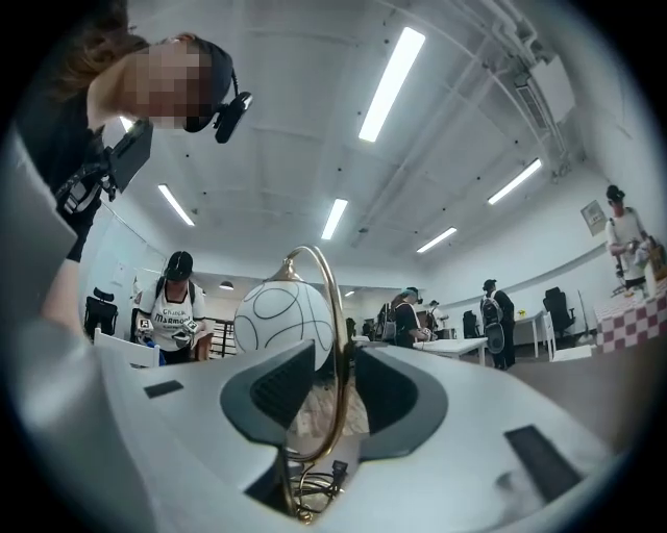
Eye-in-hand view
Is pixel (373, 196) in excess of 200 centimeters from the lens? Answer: yes
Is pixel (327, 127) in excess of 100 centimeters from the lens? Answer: yes
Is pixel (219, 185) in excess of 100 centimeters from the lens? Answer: yes
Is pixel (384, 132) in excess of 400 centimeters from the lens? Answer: no
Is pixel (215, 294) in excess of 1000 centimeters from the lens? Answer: no
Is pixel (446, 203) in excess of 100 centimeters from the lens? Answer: yes
